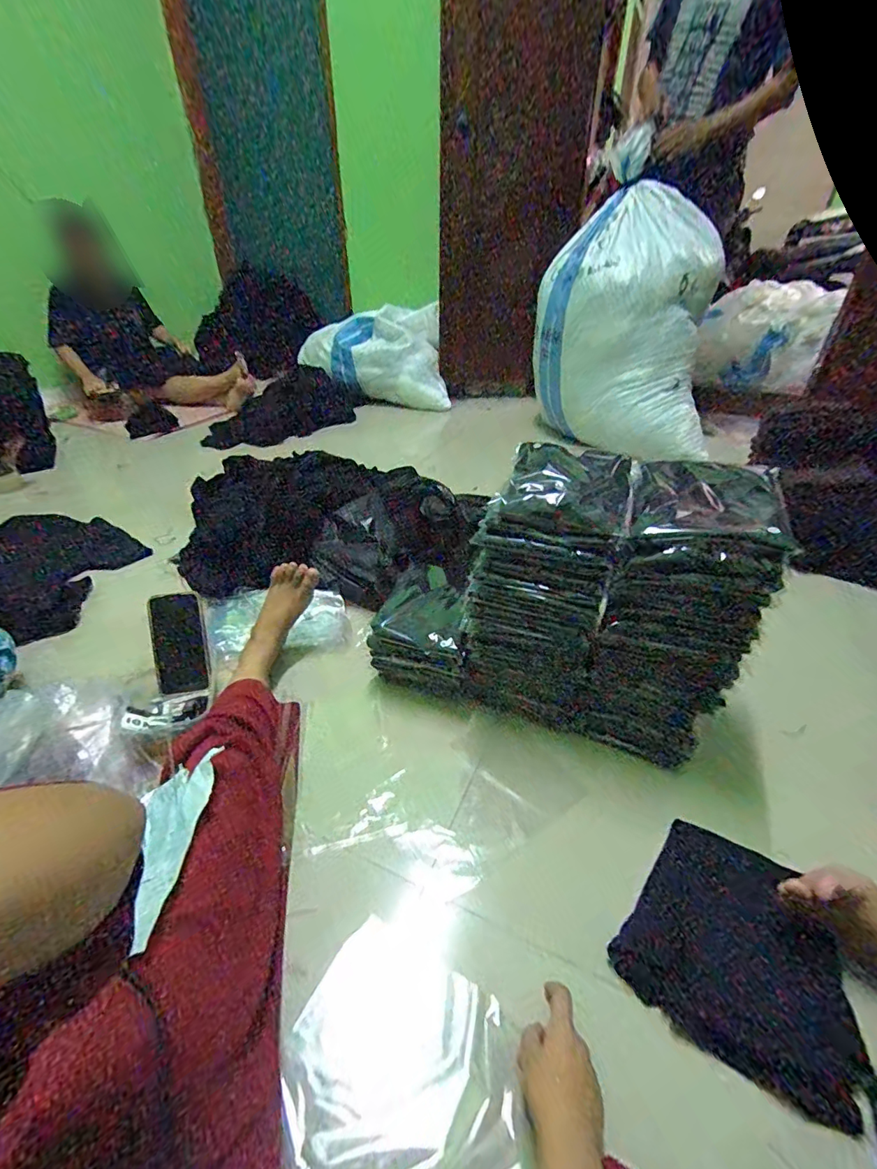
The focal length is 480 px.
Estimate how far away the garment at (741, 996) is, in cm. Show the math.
Endpoints: (618, 931), (876, 1099)
Physical size ≈ 33.1 cm
Size in pixels = √((876 − 618)² + (1099 − 931)²) = 308 px
Distance from the camera = focal length × physical size ÷ size in pixels = 480 × 33.1 ÷ 308 = 51.6 cm
